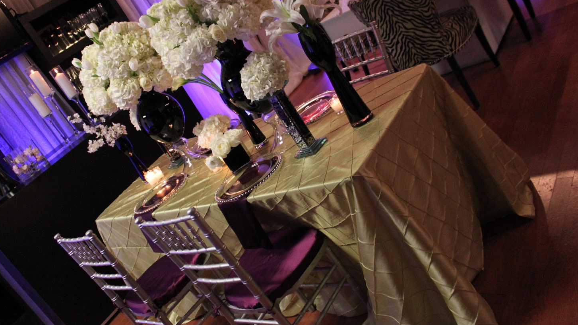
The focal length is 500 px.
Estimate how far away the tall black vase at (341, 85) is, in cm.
171.7
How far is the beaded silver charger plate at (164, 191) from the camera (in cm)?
231.8
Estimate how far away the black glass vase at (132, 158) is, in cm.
263.3
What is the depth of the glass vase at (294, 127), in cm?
183.7
